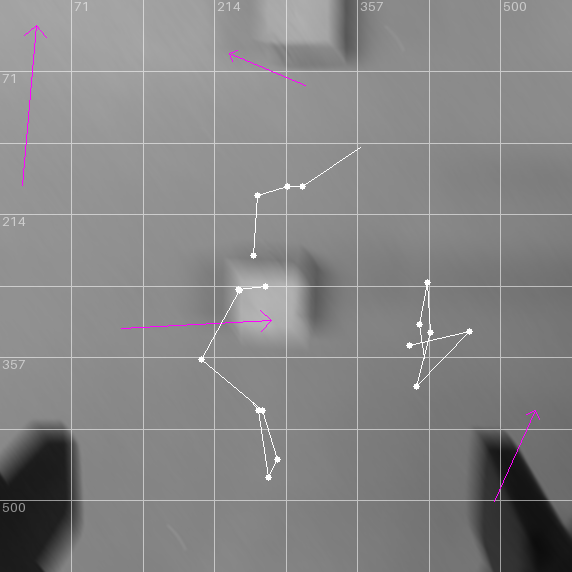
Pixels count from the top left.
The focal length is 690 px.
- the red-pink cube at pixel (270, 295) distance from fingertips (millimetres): 413
